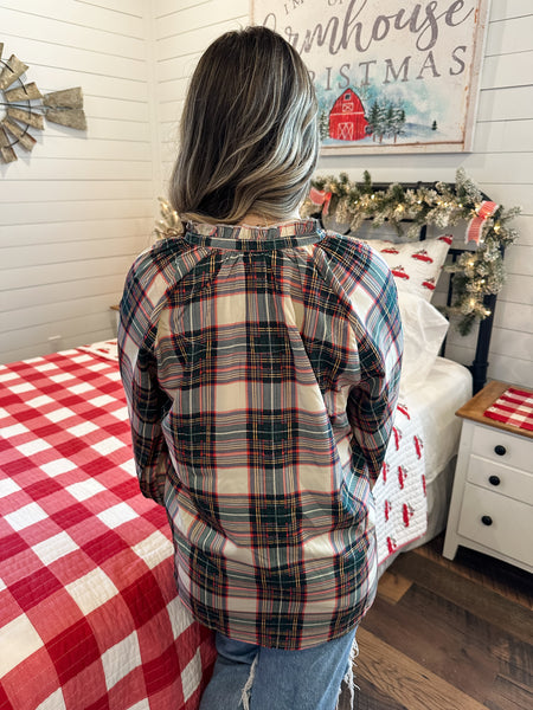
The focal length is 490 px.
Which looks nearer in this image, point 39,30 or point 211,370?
point 211,370

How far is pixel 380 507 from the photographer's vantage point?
157 centimetres

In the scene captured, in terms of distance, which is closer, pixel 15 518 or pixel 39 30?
pixel 15 518

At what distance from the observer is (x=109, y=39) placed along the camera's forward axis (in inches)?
116

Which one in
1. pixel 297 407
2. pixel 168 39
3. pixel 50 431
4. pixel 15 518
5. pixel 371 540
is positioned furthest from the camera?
pixel 168 39

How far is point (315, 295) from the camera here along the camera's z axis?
746 mm

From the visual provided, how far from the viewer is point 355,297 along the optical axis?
767 millimetres

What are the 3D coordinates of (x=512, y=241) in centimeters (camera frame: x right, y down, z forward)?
(96, -44, 193)

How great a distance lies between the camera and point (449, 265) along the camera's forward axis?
6.71ft

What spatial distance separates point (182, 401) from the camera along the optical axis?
0.79 metres

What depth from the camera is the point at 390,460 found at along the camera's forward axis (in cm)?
161

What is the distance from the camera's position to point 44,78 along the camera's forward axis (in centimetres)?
269

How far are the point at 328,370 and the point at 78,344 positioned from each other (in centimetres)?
271

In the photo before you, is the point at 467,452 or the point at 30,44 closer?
the point at 467,452

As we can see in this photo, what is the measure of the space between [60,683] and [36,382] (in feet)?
4.49

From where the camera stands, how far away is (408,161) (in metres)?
2.20

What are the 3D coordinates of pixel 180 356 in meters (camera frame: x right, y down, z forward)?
(-0.14, 0.00, 0.78)

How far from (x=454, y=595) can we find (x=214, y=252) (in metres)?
1.69

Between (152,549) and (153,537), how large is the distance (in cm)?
4

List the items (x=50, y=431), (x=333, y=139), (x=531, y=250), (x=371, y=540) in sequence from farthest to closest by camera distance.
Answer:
1. (x=333, y=139)
2. (x=531, y=250)
3. (x=50, y=431)
4. (x=371, y=540)

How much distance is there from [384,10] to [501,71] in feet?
1.90

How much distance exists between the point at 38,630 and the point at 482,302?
73.7 inches

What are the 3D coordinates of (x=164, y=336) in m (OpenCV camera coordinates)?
(-0.16, -0.03, 0.78)
